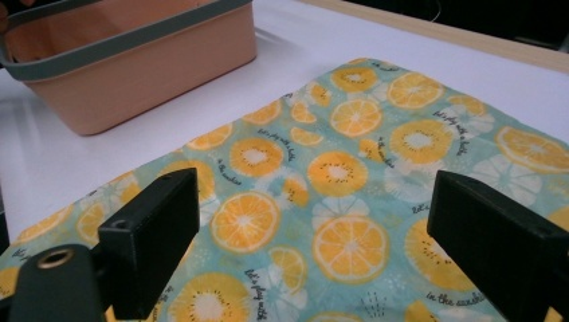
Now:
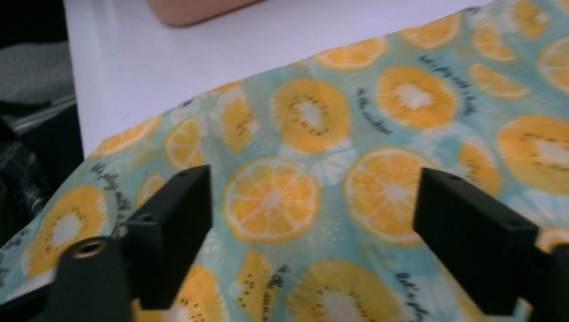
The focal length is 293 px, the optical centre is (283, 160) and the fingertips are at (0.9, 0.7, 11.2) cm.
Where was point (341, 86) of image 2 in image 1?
[206, 160]
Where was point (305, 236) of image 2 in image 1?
[184, 264]
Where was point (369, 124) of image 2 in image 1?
[227, 180]
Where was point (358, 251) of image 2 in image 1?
[220, 264]
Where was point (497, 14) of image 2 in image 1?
[303, 95]
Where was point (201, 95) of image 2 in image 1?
[103, 186]
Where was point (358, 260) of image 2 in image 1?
[220, 269]
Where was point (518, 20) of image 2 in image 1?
[316, 97]
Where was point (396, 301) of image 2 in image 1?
[245, 287]
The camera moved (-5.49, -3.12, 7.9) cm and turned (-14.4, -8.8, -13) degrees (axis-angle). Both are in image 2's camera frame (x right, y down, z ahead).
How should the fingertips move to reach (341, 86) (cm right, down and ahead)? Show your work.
In image 1: (206, 160)
Lens distortion: small
Corrected for the turn = (206, 160) rotated by (14.4, 8.8, 13) degrees = (261, 74)
Shift in x = 261 - 341 = -80 px
Pixels from centre = 261 - 283 = -22 px
Depth = (focal length × move right - pixels from centre × move ahead) / shift = (293 × (-5.49) - (-22) × 7.9) / (-80) = (-1608.57 - (-173.8)) / (-80) = -1434.77 / (-80) = 17.9 cm
Right of the camera = (x - centre x) × depth / focal length = (341 - 283) × 17.9 / 293 = 3.5 cm
Down from the camera = (y - centre y) × depth / focal length = (86 - 160) × 17.9 / 293 = -4.5 cm
Offset = (right, down, depth) - fingertips = (3.5, -4.5, 17.9) - (0.9, 0.7, 11.2) = (2.6, -5.2, 6.7) cm
Between the fingers? no
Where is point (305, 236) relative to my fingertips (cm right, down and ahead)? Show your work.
In image 1: (184, 264)
Lens distortion: small
Corrected for the turn = (184, 264) rotated by (14.4, 8.8, 13) degrees = (224, 167)
Shift in x = 224 - 305 = -81 px
Pixels from centre = 224 - 283 = -59 px
Depth = (focal length × move right - pixels from centre × move ahead) / shift = (293 × (-5.49) - (-59) × 7.9) / (-81) = (-1608.57 - (-466.1)) / (-81) = -1142.47 / (-81) = 14.1 cm
Right of the camera = (x - centre x) × depth / focal length = (305 - 283) × 14.1 / 293 = 1.1 cm
Down from the camera = (y - centre y) × depth / focal length = (236 - 160) × 14.1 / 293 = 3.7 cm
Offset = (right, down, depth) - fingertips = (1.1, 3.7, 14.1) - (0.9, 0.7, 11.2) = (0.2, 3.0, 2.9) cm
Between the fingers? no
